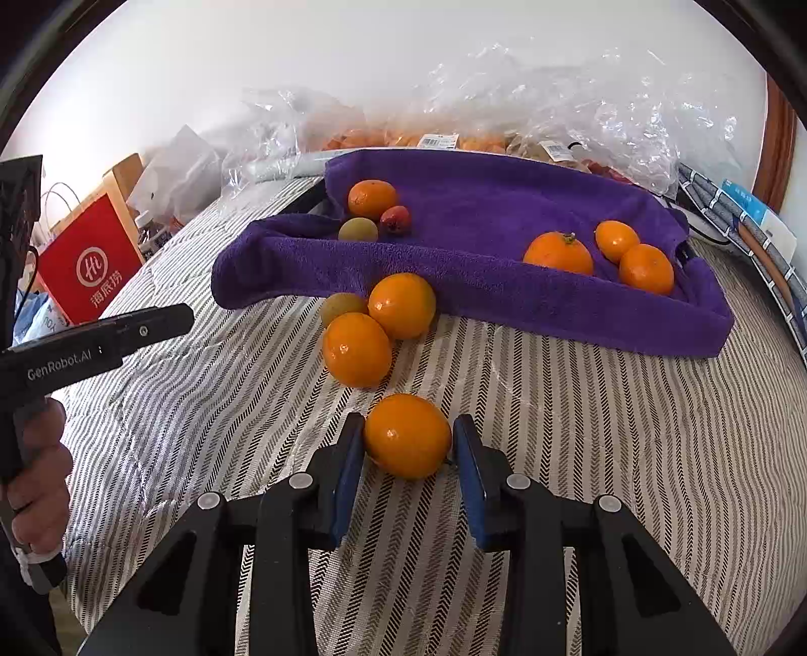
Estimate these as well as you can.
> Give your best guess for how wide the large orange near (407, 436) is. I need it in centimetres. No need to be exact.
3 centimetres, roughly.
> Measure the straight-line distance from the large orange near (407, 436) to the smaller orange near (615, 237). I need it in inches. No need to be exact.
My estimate is 8 inches.
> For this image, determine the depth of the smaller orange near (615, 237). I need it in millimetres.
Roughly 176 millimetres.
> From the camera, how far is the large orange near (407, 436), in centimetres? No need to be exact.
About 10 centimetres.
